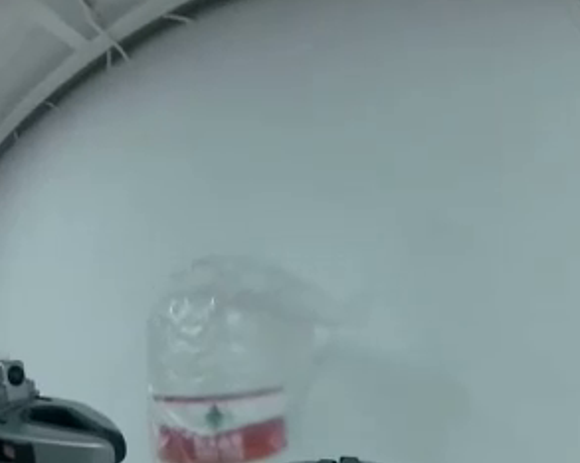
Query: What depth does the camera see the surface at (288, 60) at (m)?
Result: about 1.121 m
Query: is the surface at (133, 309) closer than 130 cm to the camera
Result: yes
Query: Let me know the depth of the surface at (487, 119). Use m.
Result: about 0.777 m
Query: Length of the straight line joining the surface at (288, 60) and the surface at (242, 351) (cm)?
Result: about 108.3 cm
